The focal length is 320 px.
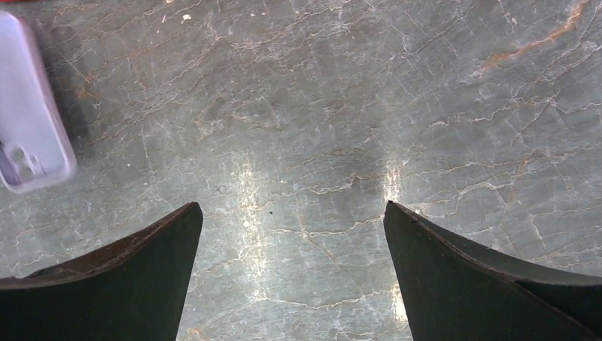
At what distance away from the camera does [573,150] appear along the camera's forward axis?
262 millimetres

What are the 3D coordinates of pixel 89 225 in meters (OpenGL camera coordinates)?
(-0.226, -0.059, -0.337)

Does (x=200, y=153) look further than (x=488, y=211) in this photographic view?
Yes

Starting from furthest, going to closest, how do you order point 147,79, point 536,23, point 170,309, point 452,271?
point 147,79
point 536,23
point 170,309
point 452,271

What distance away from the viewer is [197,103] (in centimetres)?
30.5

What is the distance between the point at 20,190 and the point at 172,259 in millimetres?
301

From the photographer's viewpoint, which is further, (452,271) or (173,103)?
(173,103)

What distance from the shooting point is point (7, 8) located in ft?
1.072

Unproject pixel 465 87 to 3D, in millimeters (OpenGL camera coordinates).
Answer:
(138, 69, -269)

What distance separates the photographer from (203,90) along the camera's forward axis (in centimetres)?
30.3

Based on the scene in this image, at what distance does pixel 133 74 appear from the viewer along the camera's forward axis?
313 millimetres

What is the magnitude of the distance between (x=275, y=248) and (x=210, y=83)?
0.169 m

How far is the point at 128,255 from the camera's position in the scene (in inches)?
3.37

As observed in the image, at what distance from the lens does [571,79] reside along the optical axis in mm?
257

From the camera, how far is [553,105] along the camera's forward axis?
261mm

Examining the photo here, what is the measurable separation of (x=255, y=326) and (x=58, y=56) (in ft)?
1.121

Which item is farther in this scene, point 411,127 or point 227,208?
point 227,208

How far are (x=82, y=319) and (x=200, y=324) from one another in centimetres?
29.8

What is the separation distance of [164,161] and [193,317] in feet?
0.537

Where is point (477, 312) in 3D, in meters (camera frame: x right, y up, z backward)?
(0.041, -0.033, -0.074)

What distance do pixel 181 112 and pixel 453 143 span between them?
250 mm

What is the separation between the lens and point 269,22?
288 mm

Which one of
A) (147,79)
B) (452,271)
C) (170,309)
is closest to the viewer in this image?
(452,271)
